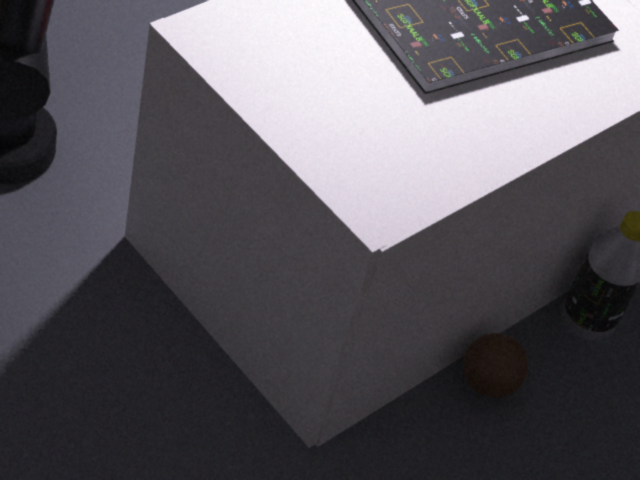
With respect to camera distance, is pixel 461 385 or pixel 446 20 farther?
pixel 461 385

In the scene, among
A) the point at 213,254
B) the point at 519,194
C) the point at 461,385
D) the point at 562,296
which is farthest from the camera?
the point at 562,296

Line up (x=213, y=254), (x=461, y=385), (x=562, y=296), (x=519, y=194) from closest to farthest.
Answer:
(x=519, y=194) → (x=213, y=254) → (x=461, y=385) → (x=562, y=296)

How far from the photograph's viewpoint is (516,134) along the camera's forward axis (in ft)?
4.337

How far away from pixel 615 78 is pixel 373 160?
0.285 meters

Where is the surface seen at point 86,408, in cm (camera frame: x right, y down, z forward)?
(-22.7, 16.4, 141.1)

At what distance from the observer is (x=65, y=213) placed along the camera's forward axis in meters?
1.564

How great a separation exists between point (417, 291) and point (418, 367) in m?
0.169

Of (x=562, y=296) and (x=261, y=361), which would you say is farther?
(x=562, y=296)

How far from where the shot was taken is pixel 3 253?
4.968ft

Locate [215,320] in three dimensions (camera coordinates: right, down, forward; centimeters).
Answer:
(-10.6, 8.2, 147.2)

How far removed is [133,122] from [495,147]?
20.61 inches

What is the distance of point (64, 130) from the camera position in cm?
164.2

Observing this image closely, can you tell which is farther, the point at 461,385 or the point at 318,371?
the point at 461,385

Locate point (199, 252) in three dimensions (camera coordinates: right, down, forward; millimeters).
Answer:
(-120, 12, 1439)

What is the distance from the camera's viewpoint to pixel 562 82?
1.380 metres

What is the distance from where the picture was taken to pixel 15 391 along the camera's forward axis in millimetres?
1409

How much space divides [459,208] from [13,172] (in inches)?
21.60

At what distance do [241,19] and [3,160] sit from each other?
35.1 cm

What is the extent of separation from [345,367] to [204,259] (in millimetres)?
200

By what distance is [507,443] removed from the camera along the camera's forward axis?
1.473m

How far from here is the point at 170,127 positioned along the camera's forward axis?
4.527 feet

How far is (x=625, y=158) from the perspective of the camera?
1.441 meters
